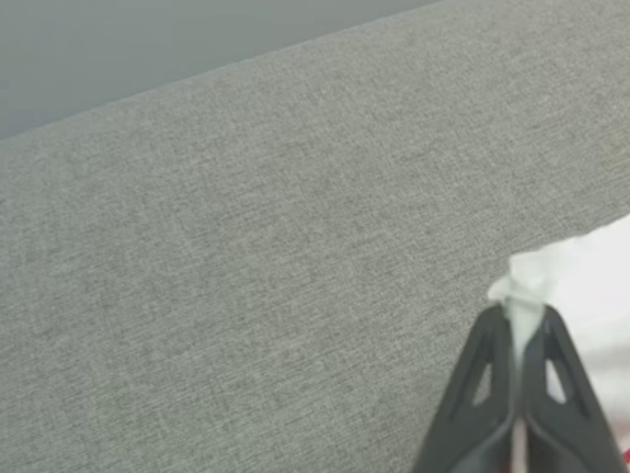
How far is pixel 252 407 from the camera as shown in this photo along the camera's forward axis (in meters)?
0.194

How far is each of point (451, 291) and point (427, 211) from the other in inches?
1.33

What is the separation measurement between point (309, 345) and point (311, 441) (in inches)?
1.21

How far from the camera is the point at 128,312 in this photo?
22.0 cm

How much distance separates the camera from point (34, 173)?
0.268m

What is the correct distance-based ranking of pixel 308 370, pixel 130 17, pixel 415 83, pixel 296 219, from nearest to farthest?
pixel 308 370 → pixel 296 219 → pixel 415 83 → pixel 130 17

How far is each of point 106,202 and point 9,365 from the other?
0.208 ft

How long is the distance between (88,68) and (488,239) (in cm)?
35.5

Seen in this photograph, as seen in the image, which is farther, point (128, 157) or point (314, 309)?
point (128, 157)

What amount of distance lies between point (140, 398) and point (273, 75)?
0.143 m

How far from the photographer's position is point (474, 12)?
287 mm

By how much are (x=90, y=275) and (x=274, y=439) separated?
87 millimetres

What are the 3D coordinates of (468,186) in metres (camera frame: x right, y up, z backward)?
(0.055, 0.019, -0.225)

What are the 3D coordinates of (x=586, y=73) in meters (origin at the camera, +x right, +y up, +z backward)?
(0.112, 0.071, -0.248)

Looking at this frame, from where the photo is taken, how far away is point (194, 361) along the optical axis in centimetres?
20.6

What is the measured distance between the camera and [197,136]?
26.2 centimetres

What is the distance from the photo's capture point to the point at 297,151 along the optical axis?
0.815 ft

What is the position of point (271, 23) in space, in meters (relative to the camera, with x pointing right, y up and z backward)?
(-0.028, 0.151, -0.476)

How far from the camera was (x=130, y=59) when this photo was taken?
479 millimetres

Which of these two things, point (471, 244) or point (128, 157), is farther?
point (128, 157)

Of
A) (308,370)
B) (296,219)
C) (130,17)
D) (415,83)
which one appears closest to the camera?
(308,370)

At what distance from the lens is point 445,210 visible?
8.68 inches
